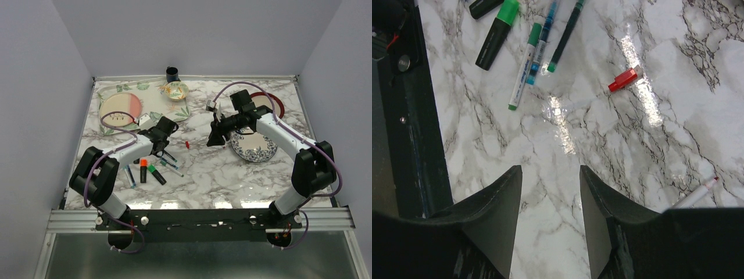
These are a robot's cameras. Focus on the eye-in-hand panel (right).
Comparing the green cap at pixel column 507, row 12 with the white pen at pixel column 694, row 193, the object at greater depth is the green cap.
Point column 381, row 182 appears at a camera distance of 41 centimeters.
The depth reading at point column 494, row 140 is 33 centimeters.
